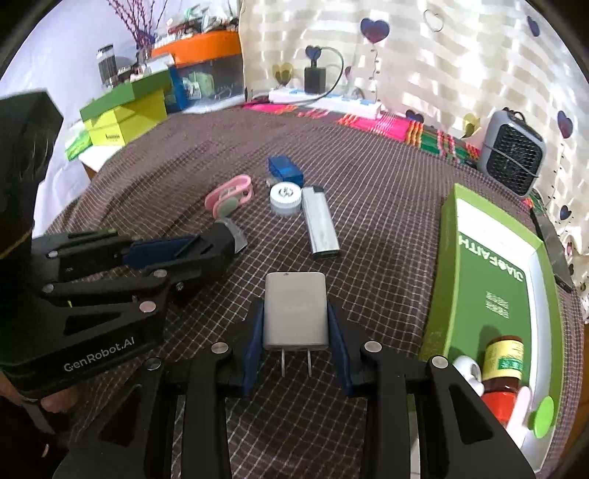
How far from the camera would you say the spot at <338, 269> is? 0.160 m.
Compute the depth of the spot at <196, 407> in camera coordinates. 0.048 m.
Give the 3D distance separating the spot at <249, 382> and the spot at <346, 240>. 0.134 m.
How far back from the lens is the spot at <275, 84>? 0.519 m.
how far away is the spot at <370, 127> from the camera in this shot 0.348 m.
